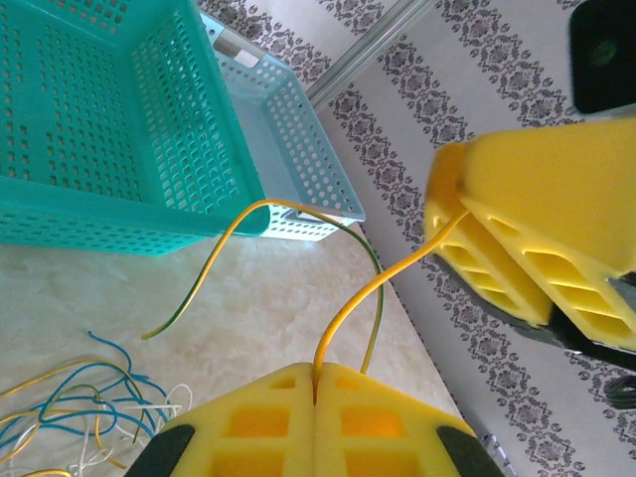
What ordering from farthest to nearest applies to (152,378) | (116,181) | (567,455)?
(567,455) → (116,181) → (152,378)

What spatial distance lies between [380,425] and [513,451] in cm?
72.9

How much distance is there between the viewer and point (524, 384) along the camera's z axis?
635mm

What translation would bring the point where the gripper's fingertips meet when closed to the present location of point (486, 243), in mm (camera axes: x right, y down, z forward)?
(44, -34, 5)

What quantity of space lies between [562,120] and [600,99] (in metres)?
0.56

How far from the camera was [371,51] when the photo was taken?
0.76 meters

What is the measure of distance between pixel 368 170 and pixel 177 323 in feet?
1.83

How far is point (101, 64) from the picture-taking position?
0.42 metres

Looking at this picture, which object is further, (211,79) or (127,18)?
(127,18)

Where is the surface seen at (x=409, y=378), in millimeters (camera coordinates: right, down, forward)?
(142, 197, 563)

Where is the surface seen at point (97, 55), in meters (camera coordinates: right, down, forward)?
(-0.233, -0.204, 0.423)

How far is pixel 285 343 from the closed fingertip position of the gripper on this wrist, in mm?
329

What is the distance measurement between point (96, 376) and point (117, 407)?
2.6 cm

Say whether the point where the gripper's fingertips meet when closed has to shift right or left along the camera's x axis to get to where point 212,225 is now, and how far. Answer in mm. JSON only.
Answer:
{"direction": "left", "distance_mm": 68}

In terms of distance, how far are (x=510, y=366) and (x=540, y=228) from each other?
0.67 m

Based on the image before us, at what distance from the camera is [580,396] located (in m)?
0.59

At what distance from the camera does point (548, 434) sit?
616 millimetres

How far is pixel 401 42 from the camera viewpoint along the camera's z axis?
0.74 m

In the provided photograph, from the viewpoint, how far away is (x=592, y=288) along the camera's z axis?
0.08m

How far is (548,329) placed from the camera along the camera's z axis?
11.6cm

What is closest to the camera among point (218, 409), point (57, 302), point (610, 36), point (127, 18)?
point (218, 409)

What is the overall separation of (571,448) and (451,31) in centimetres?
71.9

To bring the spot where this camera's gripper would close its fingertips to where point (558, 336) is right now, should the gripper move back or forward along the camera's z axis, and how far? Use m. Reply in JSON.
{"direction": "forward", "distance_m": 0.023}

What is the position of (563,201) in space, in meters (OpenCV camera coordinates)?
(0.050, -0.008, 0.077)

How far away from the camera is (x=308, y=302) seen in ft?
1.57

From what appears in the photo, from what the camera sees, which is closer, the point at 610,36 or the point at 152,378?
the point at 610,36

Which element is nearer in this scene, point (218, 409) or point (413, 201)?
point (218, 409)
